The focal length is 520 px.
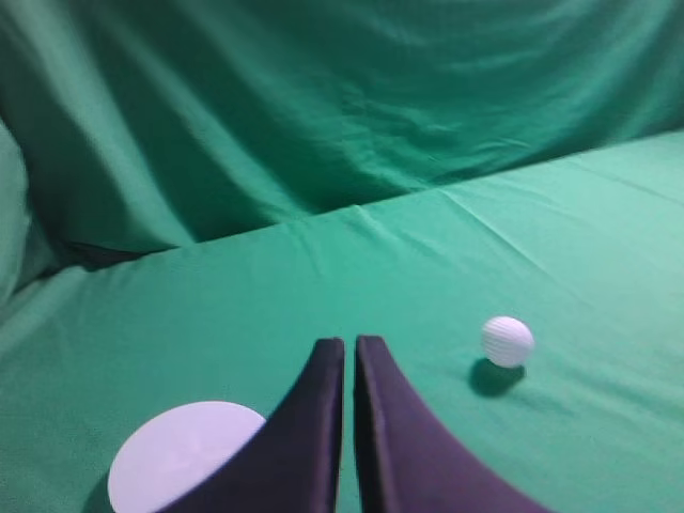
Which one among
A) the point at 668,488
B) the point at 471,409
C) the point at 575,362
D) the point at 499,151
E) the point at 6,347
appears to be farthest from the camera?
the point at 499,151

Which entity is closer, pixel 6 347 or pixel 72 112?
pixel 6 347

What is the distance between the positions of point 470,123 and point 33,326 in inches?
25.71

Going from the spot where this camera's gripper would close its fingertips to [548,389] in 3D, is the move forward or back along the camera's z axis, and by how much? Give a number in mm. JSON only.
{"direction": "forward", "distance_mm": 284}

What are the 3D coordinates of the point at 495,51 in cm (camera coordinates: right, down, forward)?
(22.5, -27.3, 77.6)

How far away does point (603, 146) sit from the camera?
885 millimetres

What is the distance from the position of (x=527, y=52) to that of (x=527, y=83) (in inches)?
1.81

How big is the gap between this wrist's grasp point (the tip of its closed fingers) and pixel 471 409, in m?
0.309

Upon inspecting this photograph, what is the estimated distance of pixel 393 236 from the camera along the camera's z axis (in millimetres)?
683

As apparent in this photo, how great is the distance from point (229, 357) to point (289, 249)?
219 mm

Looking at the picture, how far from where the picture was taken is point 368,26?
0.719m

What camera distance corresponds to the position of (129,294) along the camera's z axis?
2.103 ft

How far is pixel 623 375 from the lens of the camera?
1.332ft

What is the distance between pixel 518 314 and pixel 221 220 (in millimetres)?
451

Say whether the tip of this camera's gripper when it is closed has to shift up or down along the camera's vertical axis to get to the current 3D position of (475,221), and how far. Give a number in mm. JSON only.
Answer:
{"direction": "up", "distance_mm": 53}

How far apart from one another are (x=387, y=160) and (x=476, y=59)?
0.194 metres

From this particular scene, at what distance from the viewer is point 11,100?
0.631 m

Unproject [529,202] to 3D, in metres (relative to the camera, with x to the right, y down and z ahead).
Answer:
(0.254, -0.049, 0.716)

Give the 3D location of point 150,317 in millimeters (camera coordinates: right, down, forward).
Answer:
(-213, 88, 586)

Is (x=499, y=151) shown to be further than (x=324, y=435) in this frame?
Yes

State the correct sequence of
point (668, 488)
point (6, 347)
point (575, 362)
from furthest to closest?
point (6, 347) → point (575, 362) → point (668, 488)

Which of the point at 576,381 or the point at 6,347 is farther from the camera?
the point at 6,347

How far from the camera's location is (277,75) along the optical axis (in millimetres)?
716

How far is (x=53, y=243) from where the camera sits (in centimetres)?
71.7

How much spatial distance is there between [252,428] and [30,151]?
481 mm

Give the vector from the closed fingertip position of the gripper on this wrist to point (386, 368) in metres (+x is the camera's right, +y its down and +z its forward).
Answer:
(0.006, -0.007, -0.020)

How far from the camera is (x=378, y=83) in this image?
0.758 metres
